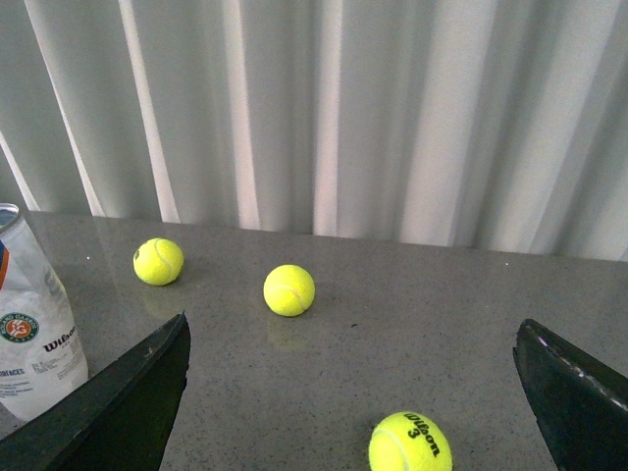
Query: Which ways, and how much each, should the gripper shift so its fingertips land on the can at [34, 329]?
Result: 23.9 centimetres to the left; 15.4 centimetres down; 16.3 centimetres forward
